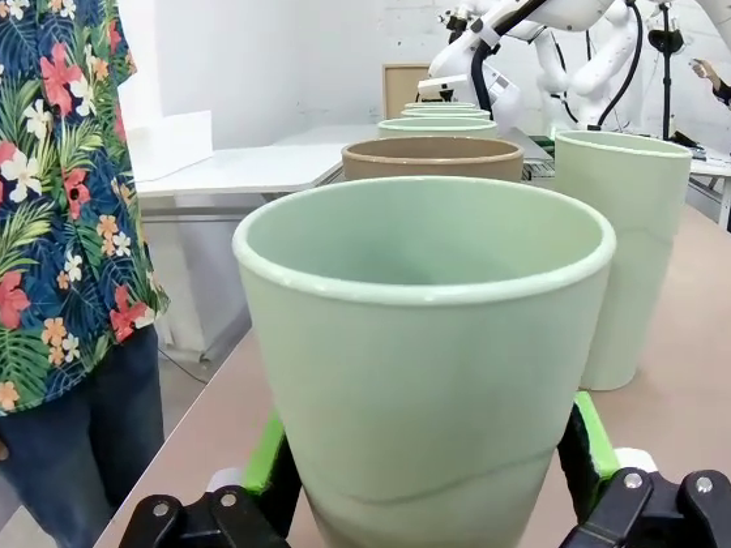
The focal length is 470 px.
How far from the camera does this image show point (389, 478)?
7.9cm

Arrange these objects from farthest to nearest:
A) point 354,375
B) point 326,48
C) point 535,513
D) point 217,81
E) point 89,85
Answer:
point 326,48, point 217,81, point 89,85, point 535,513, point 354,375

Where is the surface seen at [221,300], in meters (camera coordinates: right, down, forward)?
(-0.666, 0.124, 2.117)

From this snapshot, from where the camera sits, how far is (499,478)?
0.267ft

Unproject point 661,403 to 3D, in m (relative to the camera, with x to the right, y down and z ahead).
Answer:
(0.197, 0.088, 0.266)

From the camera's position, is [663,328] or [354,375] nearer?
[354,375]

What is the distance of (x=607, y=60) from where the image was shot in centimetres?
151.5

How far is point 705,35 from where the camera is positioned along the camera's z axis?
2.494m

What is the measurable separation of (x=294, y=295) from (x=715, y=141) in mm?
3892

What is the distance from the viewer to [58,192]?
0.416 meters

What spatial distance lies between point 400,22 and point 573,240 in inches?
138.92

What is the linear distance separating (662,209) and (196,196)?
103.2 cm

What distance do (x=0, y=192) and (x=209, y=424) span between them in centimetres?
31.4

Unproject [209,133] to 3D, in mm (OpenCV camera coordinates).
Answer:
(-490, -436, 1383)

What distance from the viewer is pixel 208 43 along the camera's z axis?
6.289 feet

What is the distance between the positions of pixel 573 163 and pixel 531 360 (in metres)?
0.209

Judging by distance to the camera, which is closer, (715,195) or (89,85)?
(89,85)

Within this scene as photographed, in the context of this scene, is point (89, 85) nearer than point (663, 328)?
No

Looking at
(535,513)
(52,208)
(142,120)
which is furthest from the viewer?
(142,120)

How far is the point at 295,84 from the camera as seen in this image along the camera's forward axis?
310.2cm

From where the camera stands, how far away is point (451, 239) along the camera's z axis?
0.124 m

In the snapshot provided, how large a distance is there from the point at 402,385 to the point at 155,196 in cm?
109.0

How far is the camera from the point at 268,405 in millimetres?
299
